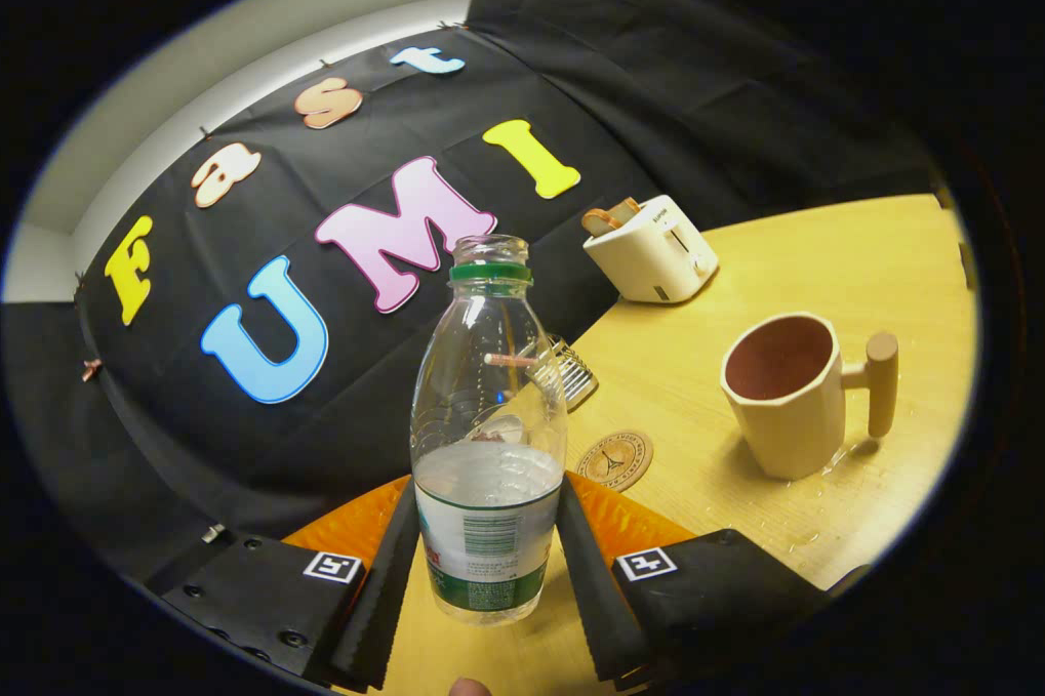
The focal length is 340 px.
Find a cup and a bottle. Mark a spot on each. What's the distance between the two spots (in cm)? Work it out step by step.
Cup: at (778, 371), depth ≈ 18.5 cm
Bottle: at (487, 402), depth ≈ 10.9 cm
Gap in the image plane ≈ 21.5 cm
Depth gap = 18.5 − 10.9 = 7.6 cm
Total distance = √(gap in the image plane² + depth gap²) = √(21.5² + 7.6²) = 22.8 cm
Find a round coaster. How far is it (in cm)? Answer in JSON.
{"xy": [614, 463], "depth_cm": 31.4}
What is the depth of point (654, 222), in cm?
45.7
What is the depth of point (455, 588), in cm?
10.7
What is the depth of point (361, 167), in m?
0.696
